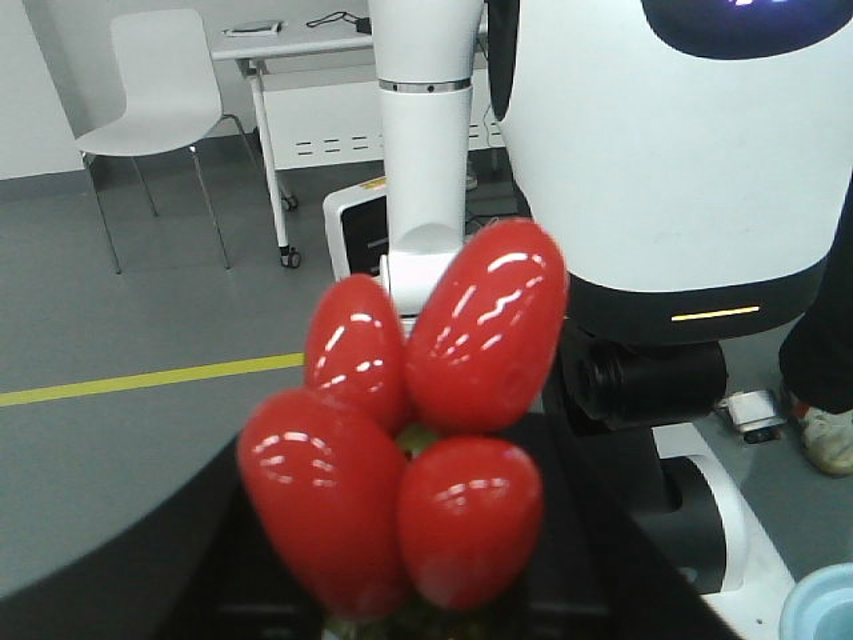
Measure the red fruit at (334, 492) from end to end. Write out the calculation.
True size ≈ 3.1 cm
Edge pixels: (284, 392), (393, 610)
Size in the image = √((393 - 284)² + (610 - 392)²) = 244 px
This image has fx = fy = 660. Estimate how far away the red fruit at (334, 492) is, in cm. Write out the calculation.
Depth = focal length × true size / size in the image = 660 × 3.1 / 244 = 8.4 cm
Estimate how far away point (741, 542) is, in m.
0.882
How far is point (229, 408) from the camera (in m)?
1.861
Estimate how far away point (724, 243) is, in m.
0.544
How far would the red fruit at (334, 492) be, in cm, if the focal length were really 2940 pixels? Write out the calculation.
Depth = focal length × true size / size in the image = 2940 × 3.1 / 244 = 37.4 cm
